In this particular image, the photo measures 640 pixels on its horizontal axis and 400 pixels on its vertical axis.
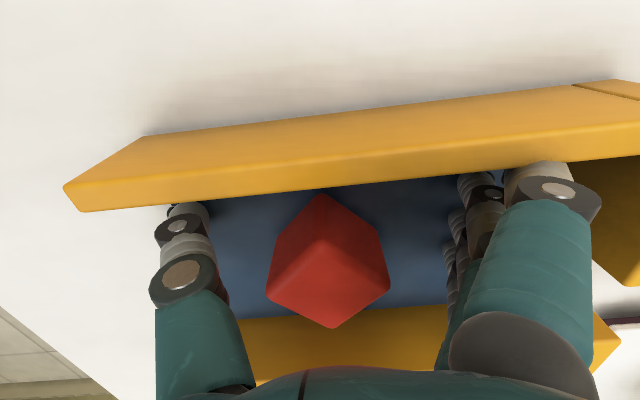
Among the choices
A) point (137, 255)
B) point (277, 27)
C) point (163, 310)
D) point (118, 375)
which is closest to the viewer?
point (163, 310)

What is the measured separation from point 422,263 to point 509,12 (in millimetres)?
134

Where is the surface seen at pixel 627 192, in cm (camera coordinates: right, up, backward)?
(11.4, 0.3, -9.8)

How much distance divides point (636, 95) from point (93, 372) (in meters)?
0.43

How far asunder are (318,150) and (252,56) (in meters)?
0.06

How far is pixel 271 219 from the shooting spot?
0.15 meters

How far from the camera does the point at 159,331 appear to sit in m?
0.08

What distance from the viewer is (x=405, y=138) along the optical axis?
87 millimetres

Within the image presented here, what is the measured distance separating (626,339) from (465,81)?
233 millimetres

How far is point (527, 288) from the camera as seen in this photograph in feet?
0.15

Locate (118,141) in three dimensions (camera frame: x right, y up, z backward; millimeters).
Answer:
(-101, 29, -132)

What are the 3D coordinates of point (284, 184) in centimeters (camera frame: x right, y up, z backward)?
(-1.2, 0.5, -8.8)

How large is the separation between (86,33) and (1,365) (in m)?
2.92

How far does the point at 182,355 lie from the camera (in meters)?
0.07

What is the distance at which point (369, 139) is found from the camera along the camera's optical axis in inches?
3.55

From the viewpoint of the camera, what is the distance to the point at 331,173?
8.6cm

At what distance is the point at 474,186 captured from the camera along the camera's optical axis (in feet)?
0.39

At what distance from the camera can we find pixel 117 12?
4.06 inches

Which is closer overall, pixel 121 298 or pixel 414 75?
pixel 414 75

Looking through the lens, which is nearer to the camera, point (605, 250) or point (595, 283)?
point (605, 250)

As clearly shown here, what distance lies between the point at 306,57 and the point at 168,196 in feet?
0.26

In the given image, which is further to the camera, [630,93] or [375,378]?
[630,93]

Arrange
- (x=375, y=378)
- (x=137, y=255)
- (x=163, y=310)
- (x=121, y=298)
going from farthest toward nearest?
(x=121, y=298)
(x=137, y=255)
(x=163, y=310)
(x=375, y=378)
